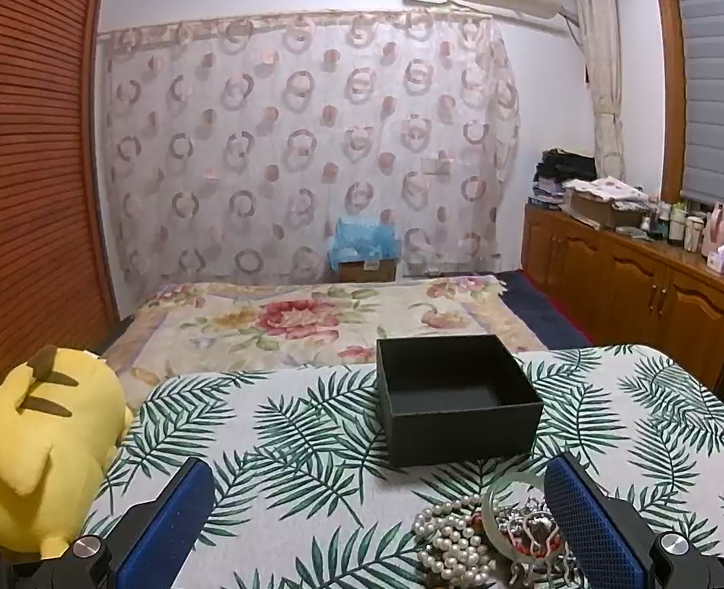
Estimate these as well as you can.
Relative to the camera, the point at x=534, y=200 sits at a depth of 7 ft.
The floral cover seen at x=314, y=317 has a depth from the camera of 4 ft.
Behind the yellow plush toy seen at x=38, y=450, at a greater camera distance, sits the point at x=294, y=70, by 5 ft.
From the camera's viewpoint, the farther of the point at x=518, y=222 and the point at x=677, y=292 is the point at x=518, y=222.
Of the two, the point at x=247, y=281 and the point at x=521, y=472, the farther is the point at x=247, y=281.
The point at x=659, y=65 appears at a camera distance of 5 ft.
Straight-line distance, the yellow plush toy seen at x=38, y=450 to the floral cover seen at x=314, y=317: 3 ft.
